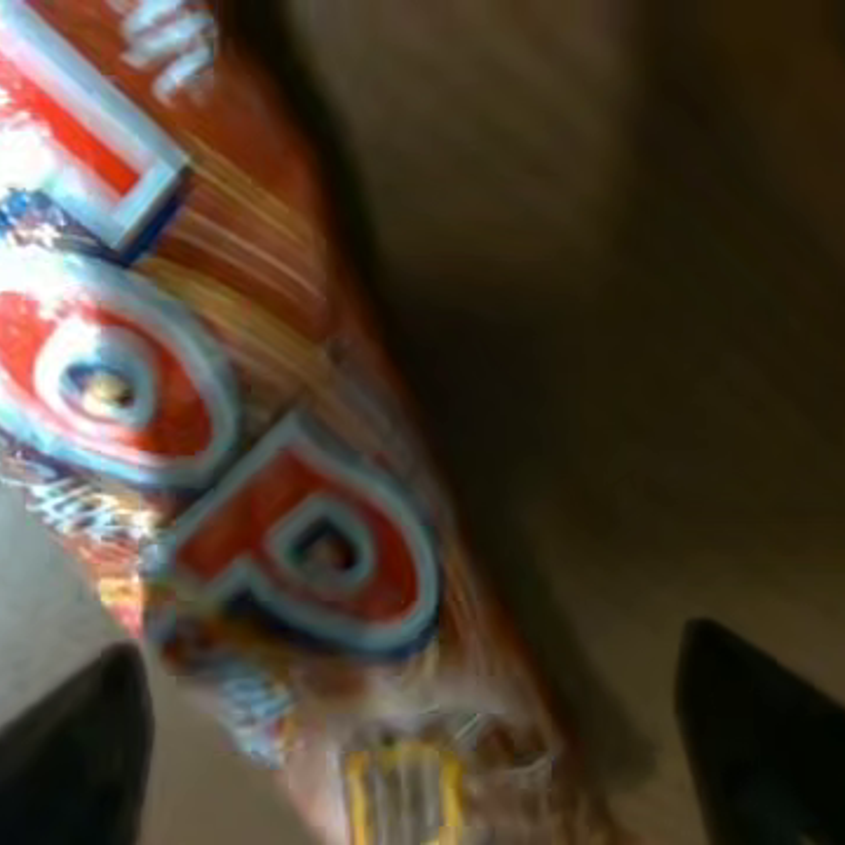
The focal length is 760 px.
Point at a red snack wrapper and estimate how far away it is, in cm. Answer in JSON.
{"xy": [34, 163], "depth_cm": 6.9}
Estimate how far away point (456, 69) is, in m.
0.09
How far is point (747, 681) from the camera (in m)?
0.08
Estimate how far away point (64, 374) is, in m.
0.08
